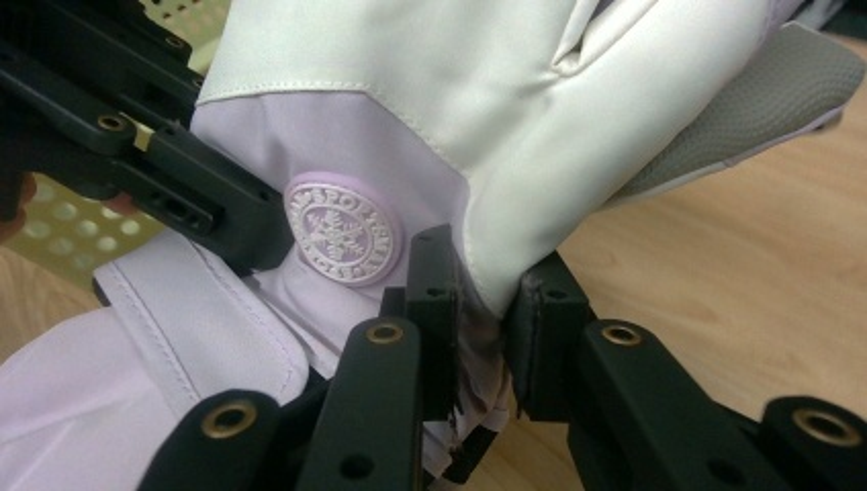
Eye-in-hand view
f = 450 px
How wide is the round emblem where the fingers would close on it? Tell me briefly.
Somewhere near 27mm.
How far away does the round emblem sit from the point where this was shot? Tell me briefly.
The camera is 93mm from the round emblem.
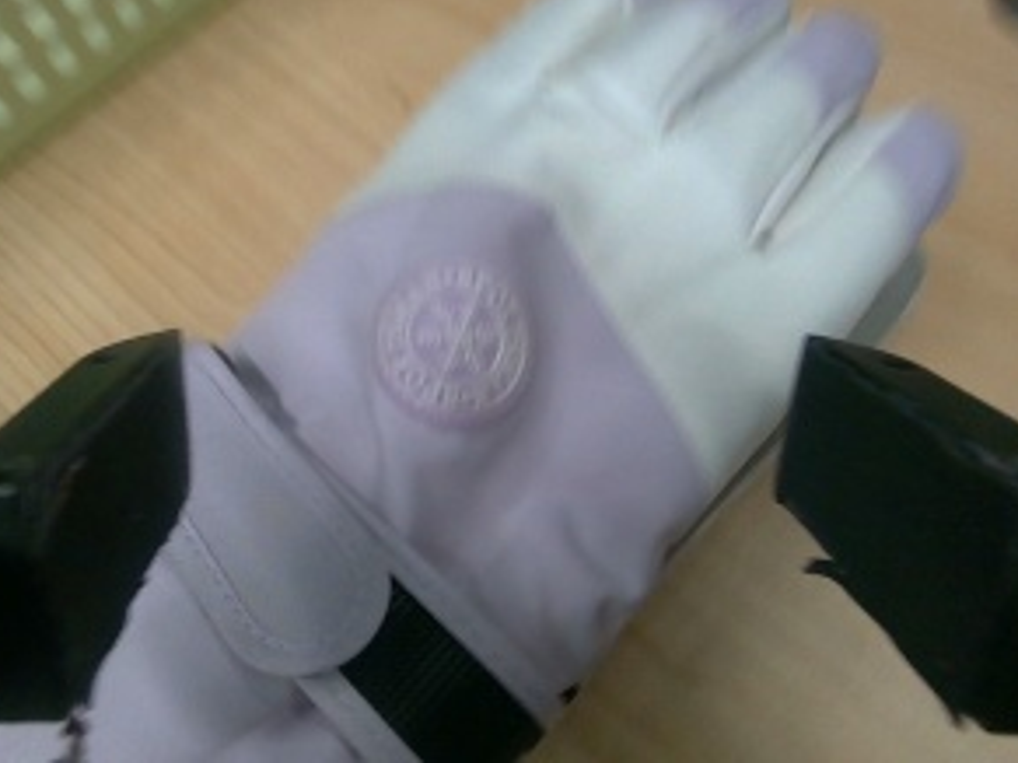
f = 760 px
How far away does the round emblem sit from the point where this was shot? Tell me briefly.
The camera is 133mm from the round emblem.
